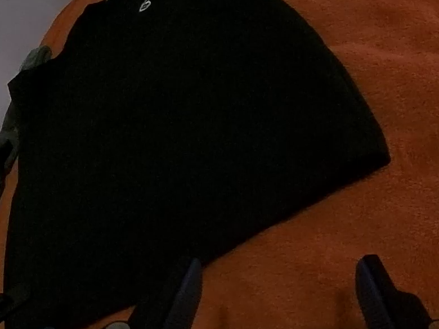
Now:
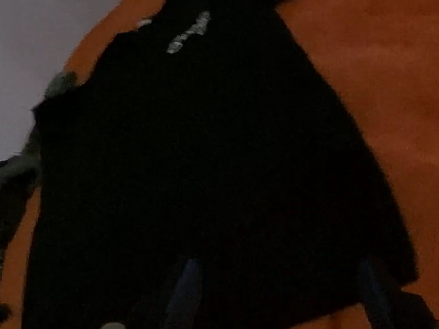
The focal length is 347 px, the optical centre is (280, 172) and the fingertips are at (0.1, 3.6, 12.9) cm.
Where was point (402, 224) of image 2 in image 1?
[370, 113]
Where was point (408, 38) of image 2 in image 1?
out of view
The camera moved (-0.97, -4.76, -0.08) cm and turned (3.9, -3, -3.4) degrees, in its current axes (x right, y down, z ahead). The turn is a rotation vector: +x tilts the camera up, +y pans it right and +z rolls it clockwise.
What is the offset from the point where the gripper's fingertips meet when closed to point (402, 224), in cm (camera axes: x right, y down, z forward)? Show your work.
Same point in image 1: (370, 113)
Lens distortion: small
Without the rotation = (370, 113) rotated by (-3.9, 3, 3.4) degrees = (391, 142)
Disparity in y = 142 - 224 = -82 px
Pixels from centre = 142 - 172 = -30 px
Depth = (focal length * move down - pixels from centre * move ahead) / disparity = (347 * (-4.76) - (-30) * (-0.08)) / (-82) = (-1651.72 - 2.4) / (-82) = -1654.12 / (-82) = 20.2 cm
Right of the camera ~ 7.4 cm
Down from the camera ~ 3.2 cm
From the fingertips = (right, down, depth) - fingertips = (7.4, 3.2, 20.2) - (0.1, 3.6, 12.9) = (7.3, -0.4, 7.3) cm
Would closing now pinch that exact spot? no
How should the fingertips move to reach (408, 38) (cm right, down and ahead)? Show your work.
Same point in image 1: out of view, so can't triangulate
Estimated depth ~ 28.0 cm
Right of the camera ~ 11.5 cm
Down from the camera ~ -12.1 cm
From the fingertips = (right, down, depth) - fingertips = (11.5, -12.1, 28.0) - (0.1, 3.6, 12.9) = (11.4, -15.7, 15.1) cm
Would closing now pinch that exact spot? no
